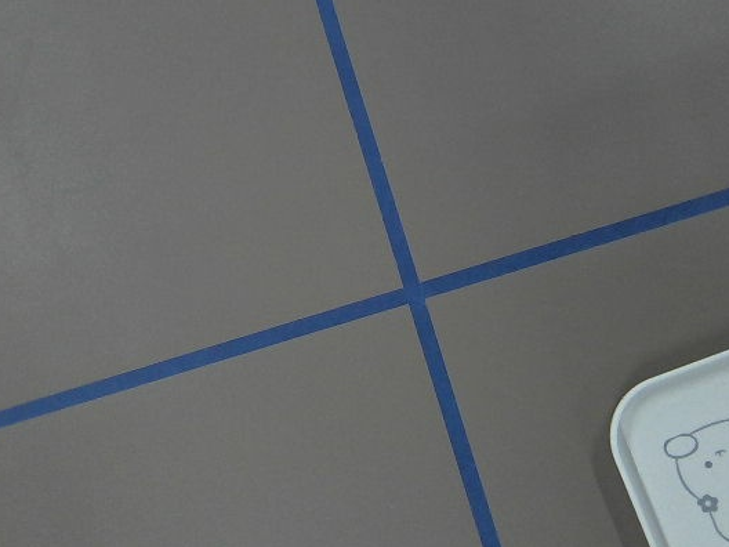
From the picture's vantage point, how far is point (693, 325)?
35.6 centimetres

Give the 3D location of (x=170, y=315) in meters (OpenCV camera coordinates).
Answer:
(-0.115, 0.025, 0.385)

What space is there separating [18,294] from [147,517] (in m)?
0.155

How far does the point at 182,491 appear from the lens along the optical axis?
0.373 meters

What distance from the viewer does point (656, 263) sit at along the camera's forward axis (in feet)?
1.186

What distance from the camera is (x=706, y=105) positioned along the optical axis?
0.369 meters

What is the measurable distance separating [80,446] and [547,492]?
0.884ft

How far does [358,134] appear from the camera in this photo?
38.7 centimetres

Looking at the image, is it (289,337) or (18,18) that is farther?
(18,18)

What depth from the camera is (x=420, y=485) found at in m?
0.360

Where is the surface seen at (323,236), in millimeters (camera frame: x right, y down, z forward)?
(-24, -22, 382)

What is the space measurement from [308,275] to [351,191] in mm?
56

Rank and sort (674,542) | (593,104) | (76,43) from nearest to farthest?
(674,542) < (593,104) < (76,43)

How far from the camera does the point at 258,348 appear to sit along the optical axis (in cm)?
37.8

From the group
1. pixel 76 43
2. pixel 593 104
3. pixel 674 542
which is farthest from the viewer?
pixel 76 43

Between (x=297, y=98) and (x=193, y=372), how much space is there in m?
0.176

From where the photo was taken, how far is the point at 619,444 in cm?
34.4

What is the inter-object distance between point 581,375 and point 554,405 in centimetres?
2.3

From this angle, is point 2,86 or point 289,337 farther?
point 2,86

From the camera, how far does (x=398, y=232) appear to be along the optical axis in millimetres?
378

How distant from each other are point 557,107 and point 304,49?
0.158 meters

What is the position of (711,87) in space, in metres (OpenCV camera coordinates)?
(0.204, -0.109, 0.370)

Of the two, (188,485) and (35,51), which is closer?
(188,485)
